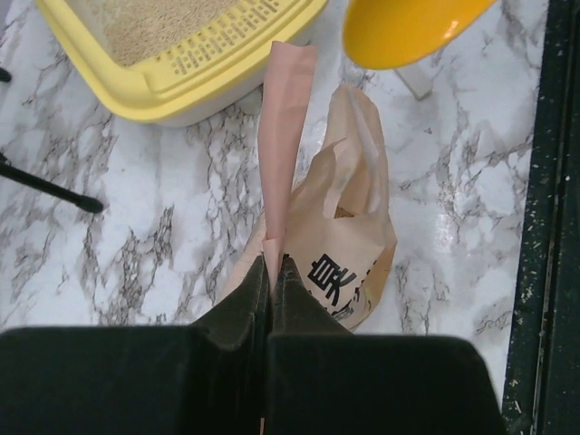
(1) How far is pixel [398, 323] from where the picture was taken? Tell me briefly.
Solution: In camera coordinates, pixel [398, 323] has a depth of 35.7 cm.
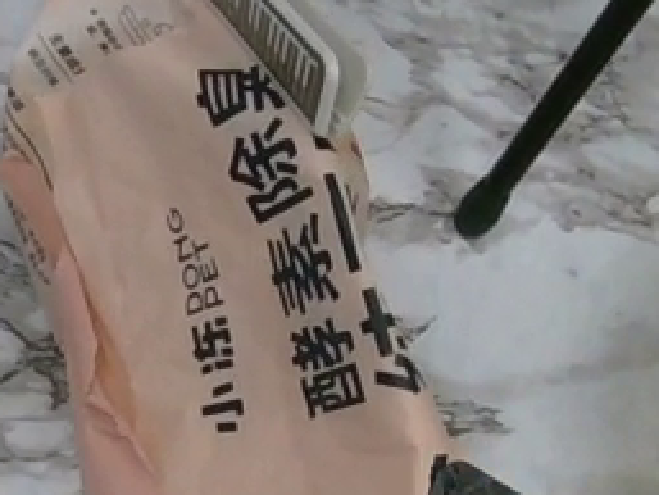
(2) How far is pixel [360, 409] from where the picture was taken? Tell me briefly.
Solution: In camera coordinates, pixel [360, 409] has a depth of 25.0 cm.
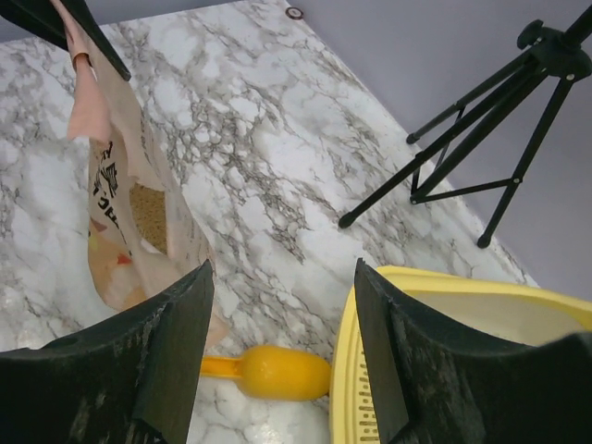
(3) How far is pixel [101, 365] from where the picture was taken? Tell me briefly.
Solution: In camera coordinates, pixel [101, 365] has a depth of 6.3 cm.
